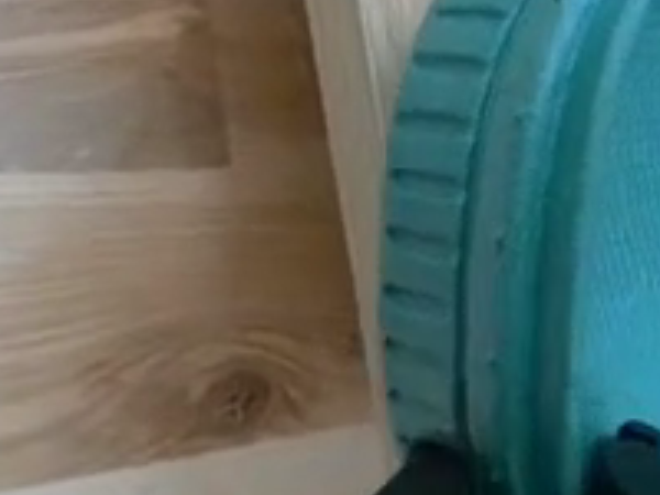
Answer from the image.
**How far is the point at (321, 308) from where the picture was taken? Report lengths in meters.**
0.179 meters

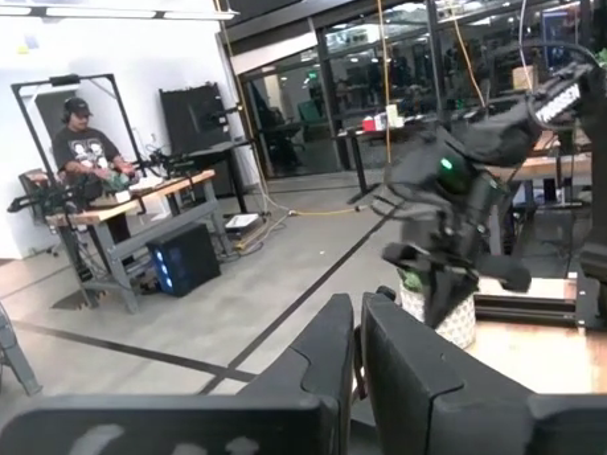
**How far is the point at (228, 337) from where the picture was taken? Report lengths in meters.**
2.625 meters

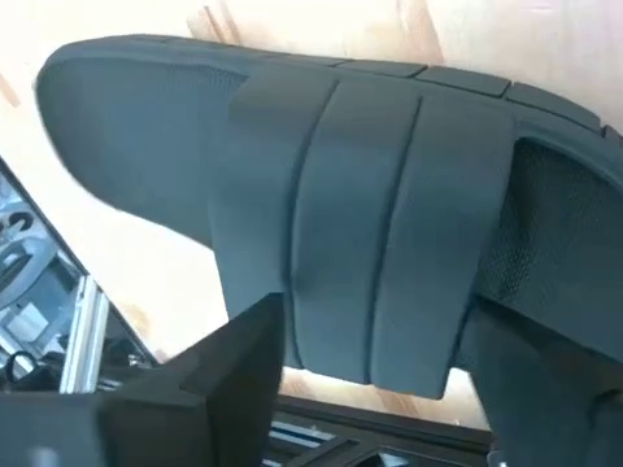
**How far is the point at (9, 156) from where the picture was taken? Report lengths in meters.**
0.311 meters

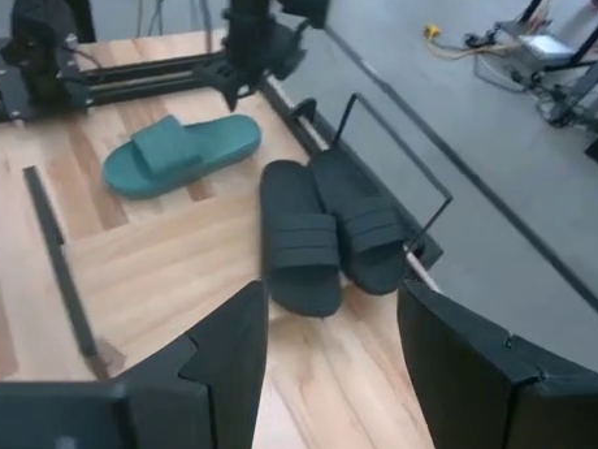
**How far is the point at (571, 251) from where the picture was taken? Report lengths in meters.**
1.981 meters

